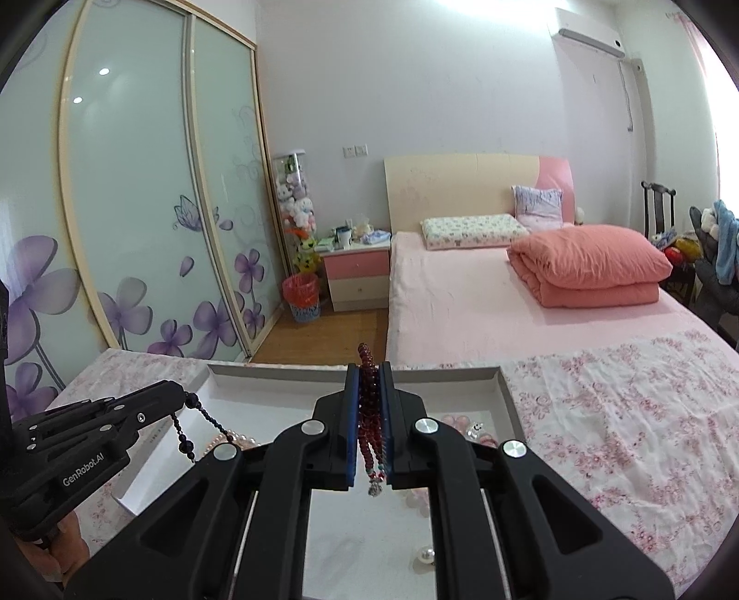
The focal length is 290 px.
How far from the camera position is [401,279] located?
1.327 m

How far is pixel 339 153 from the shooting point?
1.898 meters

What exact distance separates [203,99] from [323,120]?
3.042 ft

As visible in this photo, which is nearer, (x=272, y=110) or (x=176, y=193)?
(x=176, y=193)

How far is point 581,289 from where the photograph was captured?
0.840 meters

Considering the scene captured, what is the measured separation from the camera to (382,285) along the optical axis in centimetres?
190.9

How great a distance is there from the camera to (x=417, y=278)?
132.2 cm

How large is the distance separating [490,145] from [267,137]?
169.4 cm

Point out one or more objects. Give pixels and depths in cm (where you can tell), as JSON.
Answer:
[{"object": "dark bead string", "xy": [184, 443]}, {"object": "red bead necklace", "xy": [370, 429]}, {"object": "shallow white tray", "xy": [299, 375], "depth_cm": 28.3}]

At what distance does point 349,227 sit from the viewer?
201.9cm

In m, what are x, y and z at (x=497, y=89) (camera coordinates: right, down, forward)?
(0.959, -1.574, 1.536)

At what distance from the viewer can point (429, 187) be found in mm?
1871

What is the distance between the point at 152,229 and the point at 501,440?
1342mm

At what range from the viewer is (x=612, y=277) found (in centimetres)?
77.3

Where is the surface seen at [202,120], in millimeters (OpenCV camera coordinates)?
(-918, -991, 1146)

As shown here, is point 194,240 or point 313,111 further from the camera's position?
point 313,111

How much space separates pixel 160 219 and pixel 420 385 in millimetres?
1289

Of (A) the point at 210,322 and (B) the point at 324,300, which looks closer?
(A) the point at 210,322
